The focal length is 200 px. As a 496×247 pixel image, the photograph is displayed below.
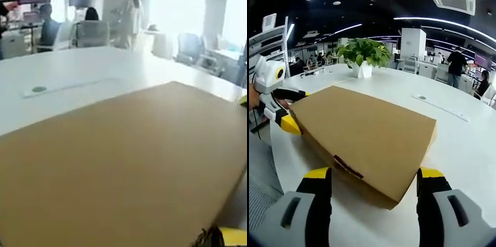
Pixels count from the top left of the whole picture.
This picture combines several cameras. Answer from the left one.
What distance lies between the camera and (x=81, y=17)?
3.237m

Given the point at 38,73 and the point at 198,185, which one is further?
the point at 38,73

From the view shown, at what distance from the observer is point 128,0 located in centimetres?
328.0

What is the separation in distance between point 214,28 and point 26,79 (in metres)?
4.908

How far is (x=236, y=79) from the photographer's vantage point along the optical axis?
3.297 feet

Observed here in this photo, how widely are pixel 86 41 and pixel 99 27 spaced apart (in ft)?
1.064

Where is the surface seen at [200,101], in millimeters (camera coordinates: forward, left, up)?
(240, -95, 28)

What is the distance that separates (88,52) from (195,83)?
596mm

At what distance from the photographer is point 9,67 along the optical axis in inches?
28.82

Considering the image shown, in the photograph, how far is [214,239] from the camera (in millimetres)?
92

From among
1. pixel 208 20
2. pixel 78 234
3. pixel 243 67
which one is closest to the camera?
pixel 78 234

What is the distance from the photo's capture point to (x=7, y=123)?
33.8 cm

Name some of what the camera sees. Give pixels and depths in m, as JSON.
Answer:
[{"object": "brown cardboard shoe box", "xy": [109, 193], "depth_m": 0.105}, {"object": "flat white strip", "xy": [71, 86], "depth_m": 0.525}]

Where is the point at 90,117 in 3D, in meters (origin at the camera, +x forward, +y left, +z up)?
(0.181, 0.030, 0.006)

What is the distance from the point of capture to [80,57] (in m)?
0.892

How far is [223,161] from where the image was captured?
140 millimetres

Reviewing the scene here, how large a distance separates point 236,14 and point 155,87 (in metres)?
4.966

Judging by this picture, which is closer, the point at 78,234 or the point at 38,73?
the point at 78,234
